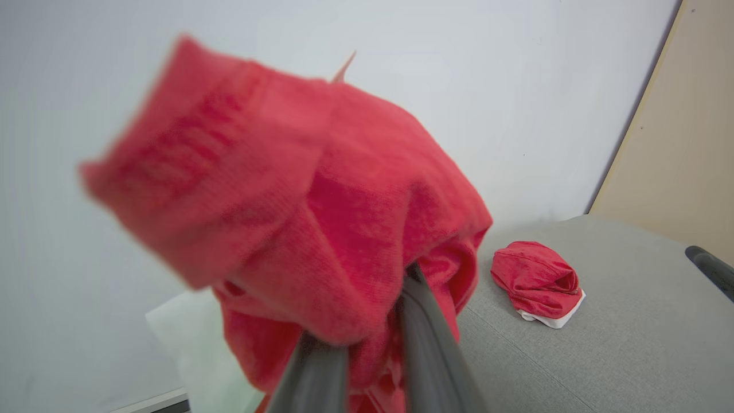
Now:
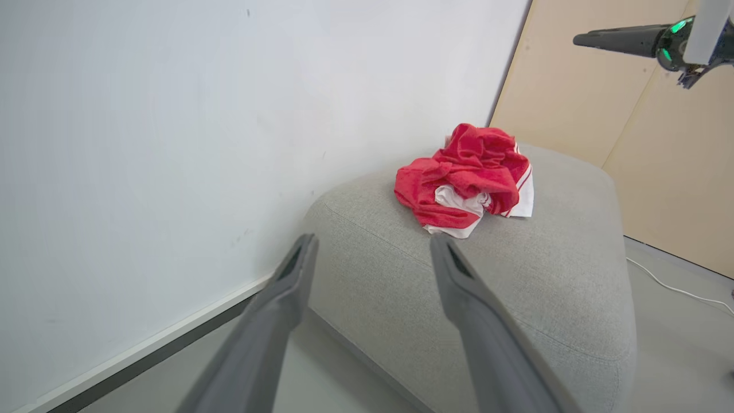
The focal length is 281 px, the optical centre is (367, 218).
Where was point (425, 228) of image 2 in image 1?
[519, 312]
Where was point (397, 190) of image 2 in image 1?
[493, 271]
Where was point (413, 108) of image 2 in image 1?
[512, 186]
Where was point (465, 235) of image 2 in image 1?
[559, 326]
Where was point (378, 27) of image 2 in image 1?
[486, 125]
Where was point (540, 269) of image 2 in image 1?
[636, 374]
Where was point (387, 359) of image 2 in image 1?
out of view
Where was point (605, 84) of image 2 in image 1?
out of view
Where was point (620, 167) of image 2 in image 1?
out of view
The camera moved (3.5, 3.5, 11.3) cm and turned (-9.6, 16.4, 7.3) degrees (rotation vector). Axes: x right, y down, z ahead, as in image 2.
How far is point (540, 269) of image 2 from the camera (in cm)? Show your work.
Match in image 1: (636, 374)
Lens distortion: too large to triangulate
Depth by eye ≈ 39.5 cm
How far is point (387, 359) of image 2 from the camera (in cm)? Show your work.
Match in image 1: out of view, so can't triangulate
Depth by eye ≈ 47.0 cm
